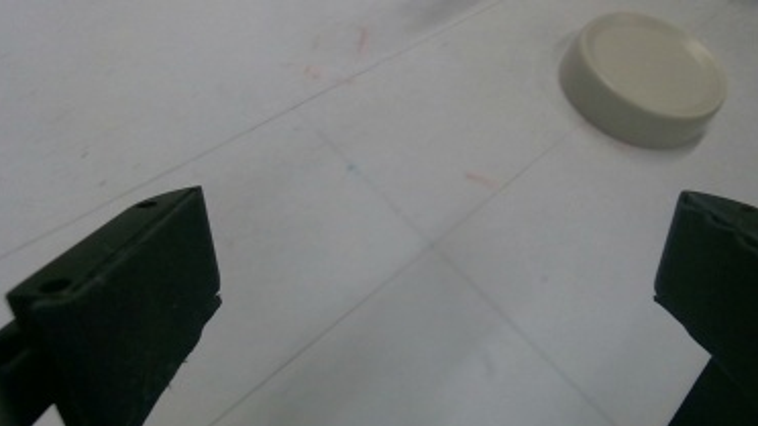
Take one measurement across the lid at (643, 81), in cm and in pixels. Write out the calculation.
Actual size ~ 7.8 cm
Edge pixels: (577, 37), (706, 123)
Size in the image = sqrt((706 - 577)**2 + (123 - 37)**2) = 155 px
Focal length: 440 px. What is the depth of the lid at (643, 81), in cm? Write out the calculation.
Distance = focal length * actual size / size in the image = 440 * 7.8 / 155 = 22.1 cm
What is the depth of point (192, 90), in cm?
19.9
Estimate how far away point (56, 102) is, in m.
0.185
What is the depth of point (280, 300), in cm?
15.9
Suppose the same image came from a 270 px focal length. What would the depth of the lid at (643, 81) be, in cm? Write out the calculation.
Distance = focal length * actual size / size in the image = 270 * 7.8 / 155 = 13.6 cm
